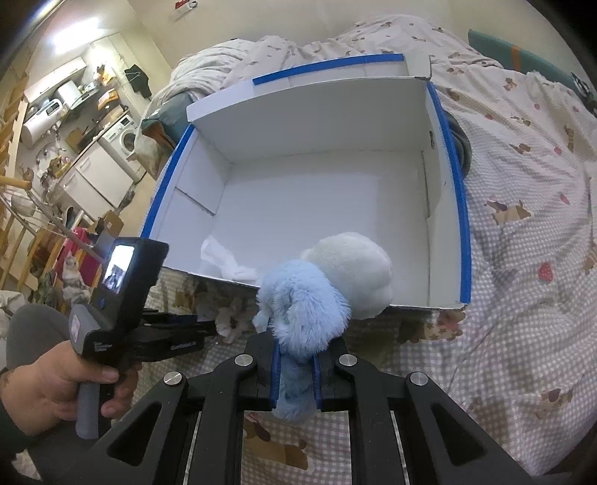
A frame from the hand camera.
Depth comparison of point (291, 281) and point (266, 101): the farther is point (266, 101).
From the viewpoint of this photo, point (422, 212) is 25 cm away.
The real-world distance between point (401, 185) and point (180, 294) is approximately 35 cm.
